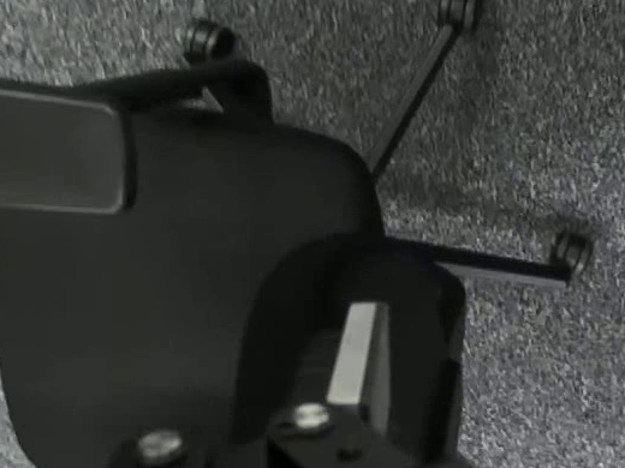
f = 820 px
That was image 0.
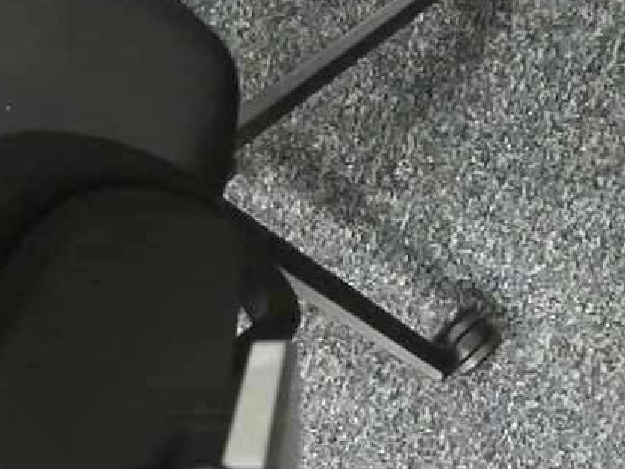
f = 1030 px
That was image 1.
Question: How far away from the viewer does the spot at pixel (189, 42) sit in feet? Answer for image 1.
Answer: The camera is 2.2 feet from the spot at pixel (189, 42).

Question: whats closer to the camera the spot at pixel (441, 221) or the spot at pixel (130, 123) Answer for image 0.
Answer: The nearer one is the spot at pixel (130, 123).

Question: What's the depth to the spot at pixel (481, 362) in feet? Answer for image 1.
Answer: I'd say 3.4 feet.

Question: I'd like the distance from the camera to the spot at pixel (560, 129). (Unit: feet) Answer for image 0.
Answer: That's 3.7 feet.

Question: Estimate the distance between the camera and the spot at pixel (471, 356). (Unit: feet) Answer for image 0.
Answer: Maybe 4.3 feet.

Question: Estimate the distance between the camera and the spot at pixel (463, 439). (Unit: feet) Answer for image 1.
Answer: Estimated at 3.7 feet.

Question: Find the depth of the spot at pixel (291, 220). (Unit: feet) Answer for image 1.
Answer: It's roughly 3.7 feet from the lens.

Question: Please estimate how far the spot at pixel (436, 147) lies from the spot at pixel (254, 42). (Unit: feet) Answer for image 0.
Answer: roughly 1.0 feet

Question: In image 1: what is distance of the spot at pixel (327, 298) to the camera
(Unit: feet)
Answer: About 3.2 feet from the camera.

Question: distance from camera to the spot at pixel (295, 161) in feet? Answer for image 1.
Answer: Around 3.7 feet.

